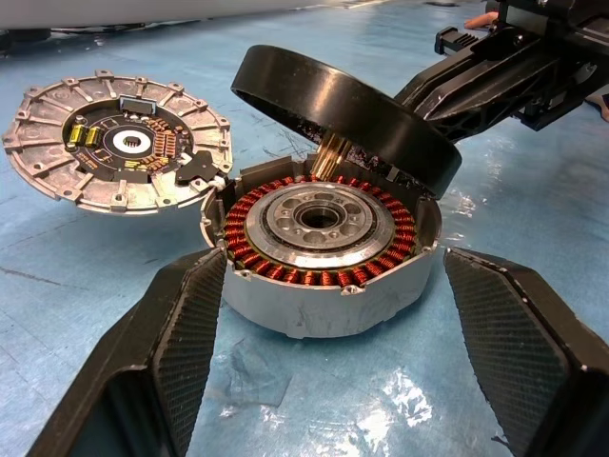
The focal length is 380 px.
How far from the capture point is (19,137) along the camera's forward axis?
146 millimetres

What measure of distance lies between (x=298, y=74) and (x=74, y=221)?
141 millimetres

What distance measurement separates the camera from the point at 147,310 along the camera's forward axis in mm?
67

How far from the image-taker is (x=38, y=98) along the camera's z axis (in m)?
0.16

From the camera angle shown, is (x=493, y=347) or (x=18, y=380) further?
(x=18, y=380)

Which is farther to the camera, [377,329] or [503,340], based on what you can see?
[377,329]

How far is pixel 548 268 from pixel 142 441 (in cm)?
17.6

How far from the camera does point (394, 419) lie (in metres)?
0.11

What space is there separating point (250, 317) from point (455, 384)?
0.233 ft

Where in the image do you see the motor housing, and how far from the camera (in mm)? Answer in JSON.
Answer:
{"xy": [324, 253], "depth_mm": 133}

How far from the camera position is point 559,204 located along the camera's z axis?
21.1 centimetres

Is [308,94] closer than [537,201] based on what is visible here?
Yes

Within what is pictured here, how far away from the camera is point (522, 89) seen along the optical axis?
145mm

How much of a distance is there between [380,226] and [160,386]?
0.342 feet

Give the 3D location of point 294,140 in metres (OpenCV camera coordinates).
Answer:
(-0.006, -0.065, 0.265)

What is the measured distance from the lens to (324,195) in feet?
0.54

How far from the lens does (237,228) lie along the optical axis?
14.8cm

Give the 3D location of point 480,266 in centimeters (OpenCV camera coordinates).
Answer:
(3.9, 0.8, 8.3)
